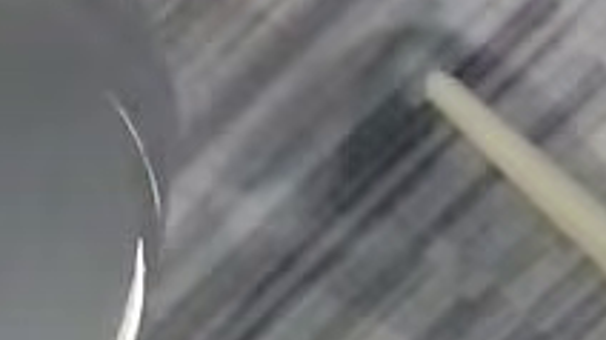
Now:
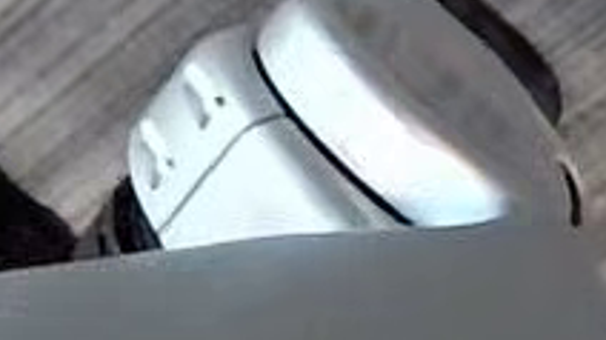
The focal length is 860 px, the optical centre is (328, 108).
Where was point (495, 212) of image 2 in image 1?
moved
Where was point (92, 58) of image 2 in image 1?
out of view
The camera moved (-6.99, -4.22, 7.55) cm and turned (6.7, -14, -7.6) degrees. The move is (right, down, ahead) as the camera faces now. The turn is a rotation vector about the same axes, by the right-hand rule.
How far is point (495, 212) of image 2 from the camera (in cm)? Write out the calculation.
In image 1: it moved, so can't triangulate
Estimated depth ≈ 18.4 cm
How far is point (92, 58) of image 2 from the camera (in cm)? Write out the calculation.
In image 1: out of view, so can't triangulate
Estimated depth ≈ 53.5 cm
